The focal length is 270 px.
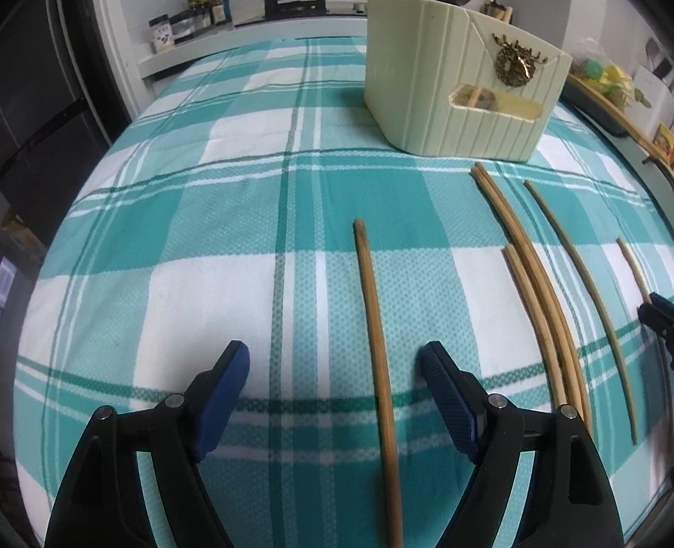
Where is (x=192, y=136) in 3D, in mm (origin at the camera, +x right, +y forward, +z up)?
(-142, 217, 137)

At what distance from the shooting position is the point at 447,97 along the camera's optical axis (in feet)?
0.471

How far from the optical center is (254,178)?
17.6 cm

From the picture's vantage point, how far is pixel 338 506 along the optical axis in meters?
0.080

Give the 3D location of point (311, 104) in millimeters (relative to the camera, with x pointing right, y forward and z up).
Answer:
(-26, 239, 174)

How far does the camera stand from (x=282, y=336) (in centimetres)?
12.0

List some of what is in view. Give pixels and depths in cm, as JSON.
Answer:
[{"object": "cream ribbed holder", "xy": [445, 98], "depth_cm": 14.5}]

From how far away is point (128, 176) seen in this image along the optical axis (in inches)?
7.50

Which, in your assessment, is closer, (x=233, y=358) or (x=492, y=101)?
(x=233, y=358)

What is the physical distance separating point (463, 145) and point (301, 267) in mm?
159

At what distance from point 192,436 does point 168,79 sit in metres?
0.770

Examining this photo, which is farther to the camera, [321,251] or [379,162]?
[379,162]

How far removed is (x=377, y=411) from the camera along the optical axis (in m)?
0.103

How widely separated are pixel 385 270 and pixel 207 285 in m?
0.094

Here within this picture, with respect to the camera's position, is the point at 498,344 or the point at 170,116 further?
the point at 170,116

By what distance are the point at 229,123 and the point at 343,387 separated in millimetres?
253

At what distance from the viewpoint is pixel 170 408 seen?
0.064 metres

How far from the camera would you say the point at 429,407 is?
103mm
